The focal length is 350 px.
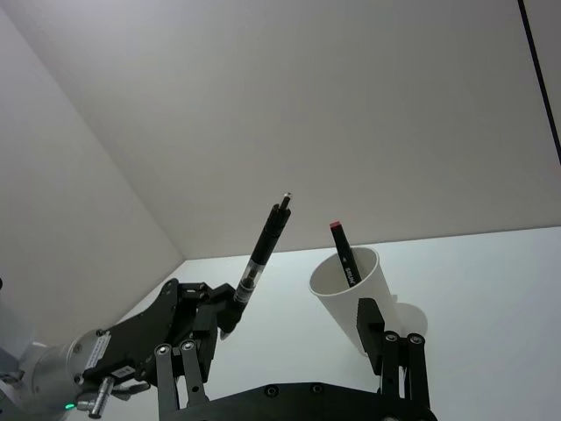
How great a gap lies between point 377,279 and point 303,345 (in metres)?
0.20

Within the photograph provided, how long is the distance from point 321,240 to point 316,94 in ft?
1.05

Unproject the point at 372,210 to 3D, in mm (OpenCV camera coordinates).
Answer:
(172, 1, 660)

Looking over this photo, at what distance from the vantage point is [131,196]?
0.94 meters

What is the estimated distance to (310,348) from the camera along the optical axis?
536 mm

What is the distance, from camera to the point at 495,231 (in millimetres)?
545

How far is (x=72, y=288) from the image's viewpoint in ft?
2.64

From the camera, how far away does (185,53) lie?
63.9 centimetres

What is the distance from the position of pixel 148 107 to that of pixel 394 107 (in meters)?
0.53

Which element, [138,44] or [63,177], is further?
[63,177]

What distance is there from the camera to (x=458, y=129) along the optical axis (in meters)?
0.50

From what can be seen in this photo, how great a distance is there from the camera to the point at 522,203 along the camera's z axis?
49.9 centimetres

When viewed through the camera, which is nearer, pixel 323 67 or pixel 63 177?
pixel 323 67

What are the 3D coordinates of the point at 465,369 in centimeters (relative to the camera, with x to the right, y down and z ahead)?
(21.5, 18.6, 39.9)

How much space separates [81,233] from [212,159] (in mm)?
381

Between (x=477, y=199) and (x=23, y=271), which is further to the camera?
(x=23, y=271)

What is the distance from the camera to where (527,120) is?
44.8 cm

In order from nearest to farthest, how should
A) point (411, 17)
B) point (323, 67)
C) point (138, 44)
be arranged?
point (411, 17), point (323, 67), point (138, 44)

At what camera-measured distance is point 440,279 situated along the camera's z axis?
54.2cm

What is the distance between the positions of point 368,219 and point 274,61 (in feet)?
1.12

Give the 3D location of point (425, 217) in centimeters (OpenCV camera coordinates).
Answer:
(25.2, 1.3, 60.4)

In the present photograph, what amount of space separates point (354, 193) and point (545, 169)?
297 millimetres

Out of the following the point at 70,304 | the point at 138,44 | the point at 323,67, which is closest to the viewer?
the point at 323,67
